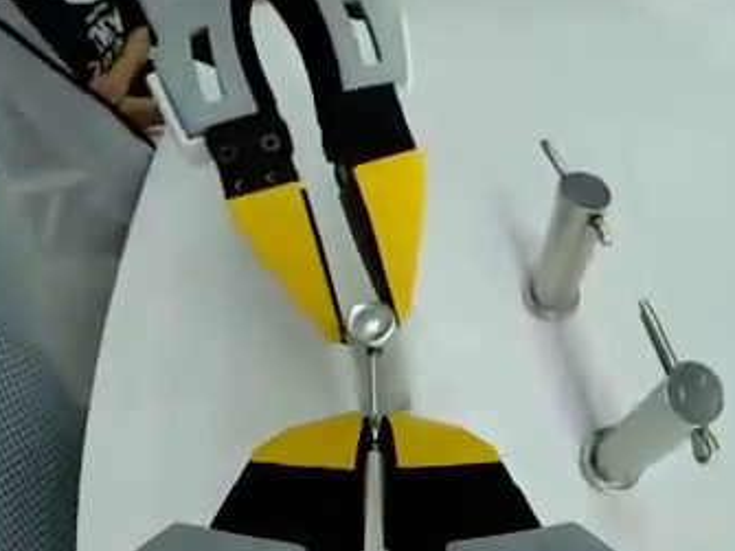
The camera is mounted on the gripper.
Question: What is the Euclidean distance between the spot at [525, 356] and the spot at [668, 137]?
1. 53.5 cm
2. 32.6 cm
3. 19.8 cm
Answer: 3

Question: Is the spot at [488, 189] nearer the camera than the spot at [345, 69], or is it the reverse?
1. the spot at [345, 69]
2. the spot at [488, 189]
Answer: 1

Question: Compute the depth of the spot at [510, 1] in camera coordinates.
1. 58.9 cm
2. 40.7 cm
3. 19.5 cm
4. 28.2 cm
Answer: 2

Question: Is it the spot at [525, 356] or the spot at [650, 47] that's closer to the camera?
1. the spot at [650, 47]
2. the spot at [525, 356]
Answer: 2

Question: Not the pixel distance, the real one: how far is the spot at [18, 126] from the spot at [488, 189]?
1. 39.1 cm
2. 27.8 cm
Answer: 2

